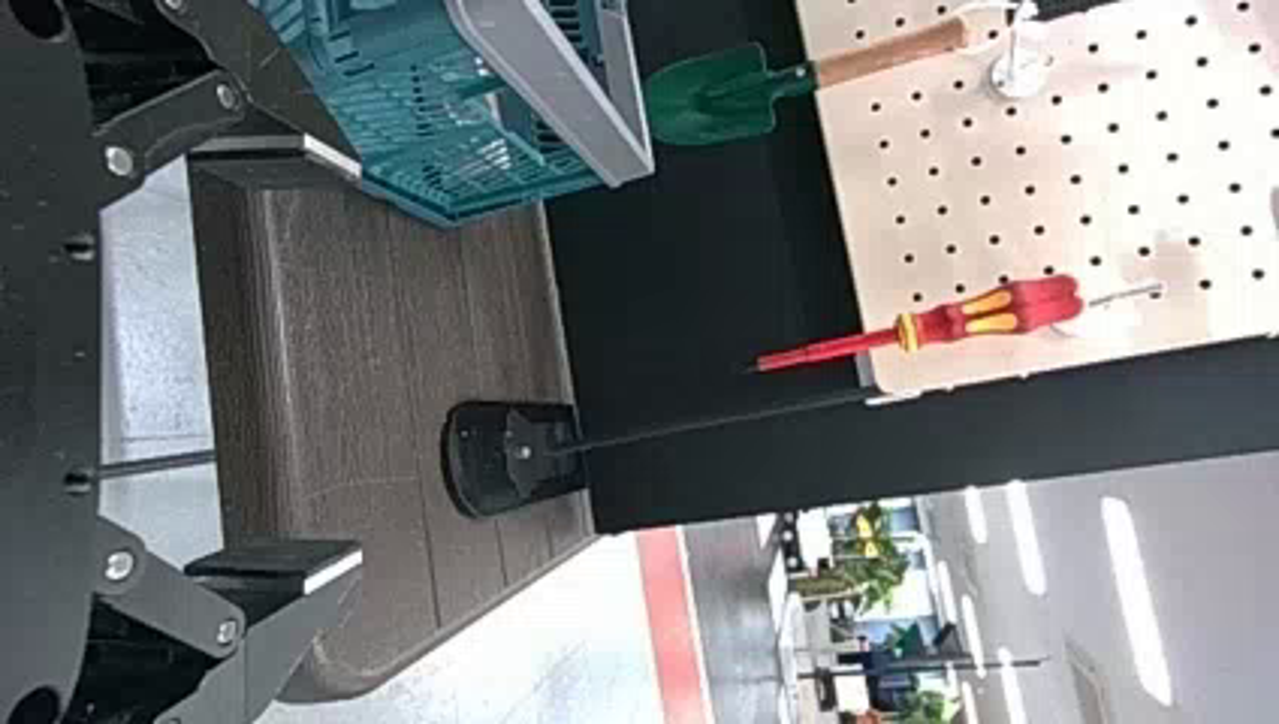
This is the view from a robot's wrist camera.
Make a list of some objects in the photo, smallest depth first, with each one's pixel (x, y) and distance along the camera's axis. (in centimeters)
1. red yellow screwdriver: [1018, 306], 36.4 cm
2. green garden trowel: [722, 98], 43.2 cm
3. white pegboard: [1150, 146], 43.7 cm
4. black stand base: [499, 457], 45.8 cm

